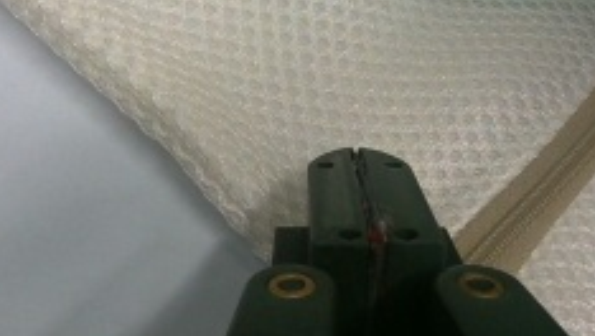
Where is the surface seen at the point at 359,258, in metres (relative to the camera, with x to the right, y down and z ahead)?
(0.008, 0.012, 0.075)

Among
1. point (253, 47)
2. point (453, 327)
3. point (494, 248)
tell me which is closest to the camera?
point (453, 327)

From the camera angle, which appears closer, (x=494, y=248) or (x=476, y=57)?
(x=494, y=248)

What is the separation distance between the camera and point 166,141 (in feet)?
0.361

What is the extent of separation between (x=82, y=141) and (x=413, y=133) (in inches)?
2.74

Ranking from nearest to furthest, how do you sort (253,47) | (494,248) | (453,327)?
(453,327), (494,248), (253,47)

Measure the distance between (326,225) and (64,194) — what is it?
0.191 feet

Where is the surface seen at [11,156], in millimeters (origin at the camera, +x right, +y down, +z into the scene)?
(-57, -2, 110)

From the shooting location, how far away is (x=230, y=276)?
10.7cm

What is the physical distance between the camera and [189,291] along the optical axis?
105 mm

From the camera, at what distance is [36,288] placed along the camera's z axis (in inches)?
3.98

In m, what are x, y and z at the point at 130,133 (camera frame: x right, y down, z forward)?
(-0.035, -0.007, 0.115)

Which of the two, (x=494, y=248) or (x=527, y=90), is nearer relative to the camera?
(x=494, y=248)

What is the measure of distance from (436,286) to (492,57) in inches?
3.12

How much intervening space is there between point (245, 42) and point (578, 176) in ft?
0.263

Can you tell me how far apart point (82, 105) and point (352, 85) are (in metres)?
0.058

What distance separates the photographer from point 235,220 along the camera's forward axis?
4.23 inches

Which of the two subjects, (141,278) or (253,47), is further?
(253,47)

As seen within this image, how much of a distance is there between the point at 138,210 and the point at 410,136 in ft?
0.195

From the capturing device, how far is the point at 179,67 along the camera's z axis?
11.8cm

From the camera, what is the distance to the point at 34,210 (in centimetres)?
10.7

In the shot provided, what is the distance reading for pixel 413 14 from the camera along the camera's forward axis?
0.135 metres

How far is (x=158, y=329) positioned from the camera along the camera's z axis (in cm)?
10.1
